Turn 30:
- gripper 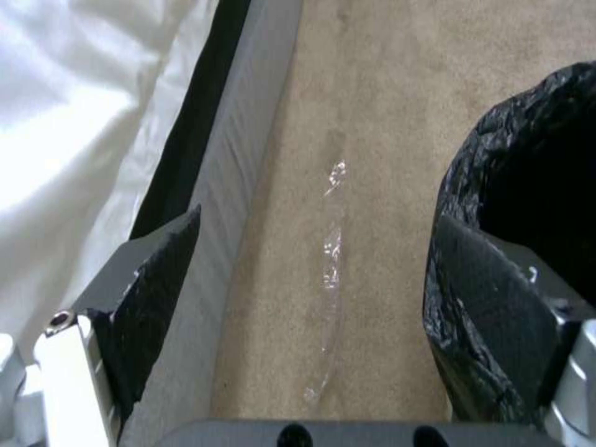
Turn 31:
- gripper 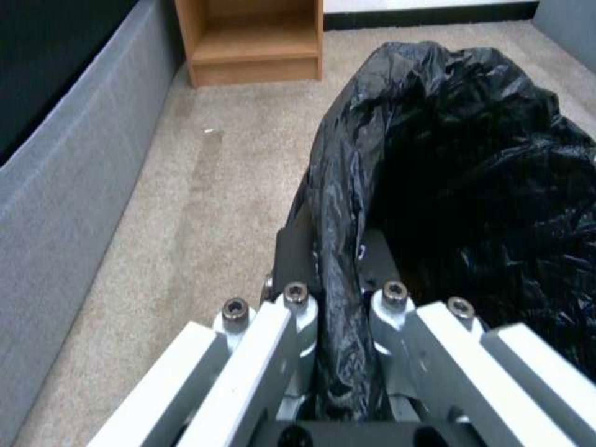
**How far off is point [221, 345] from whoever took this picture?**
It's about 8.5 cm away.

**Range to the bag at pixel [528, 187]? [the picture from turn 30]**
Approximately 26.5 cm.

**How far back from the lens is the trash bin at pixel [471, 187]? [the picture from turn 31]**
Somewhere near 17.9 cm.

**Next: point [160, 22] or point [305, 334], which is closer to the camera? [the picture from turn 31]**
Going with point [305, 334].

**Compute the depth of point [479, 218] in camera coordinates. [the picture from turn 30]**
I'd say 21.6 cm.

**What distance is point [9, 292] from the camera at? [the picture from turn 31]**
36.9 cm.

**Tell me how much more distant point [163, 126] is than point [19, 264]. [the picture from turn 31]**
41.7 cm behind.

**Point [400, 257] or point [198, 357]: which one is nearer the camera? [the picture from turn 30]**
The closer one is point [198, 357].

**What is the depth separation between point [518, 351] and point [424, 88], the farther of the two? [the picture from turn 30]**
Estimated 60.0 cm.

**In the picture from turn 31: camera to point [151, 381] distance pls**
Roughly 7.0 cm from the viewpoint.

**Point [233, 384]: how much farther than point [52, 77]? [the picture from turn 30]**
27.7 cm behind.

